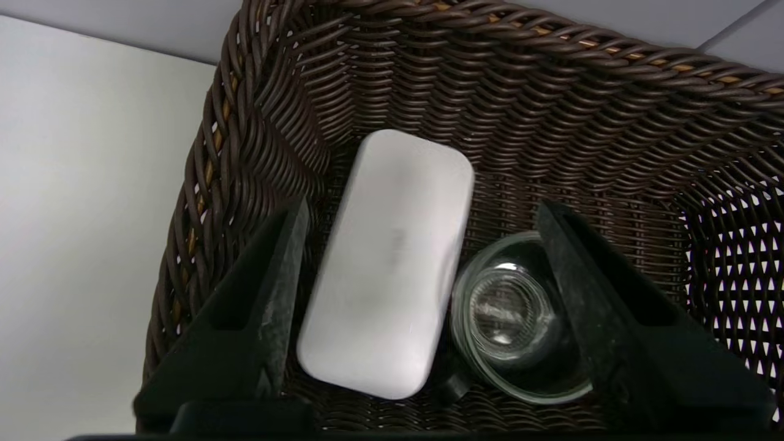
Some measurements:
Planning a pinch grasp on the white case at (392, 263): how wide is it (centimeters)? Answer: 6.6 centimeters
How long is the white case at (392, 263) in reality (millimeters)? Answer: 132 millimeters
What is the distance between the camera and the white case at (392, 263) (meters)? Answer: 0.198 meters
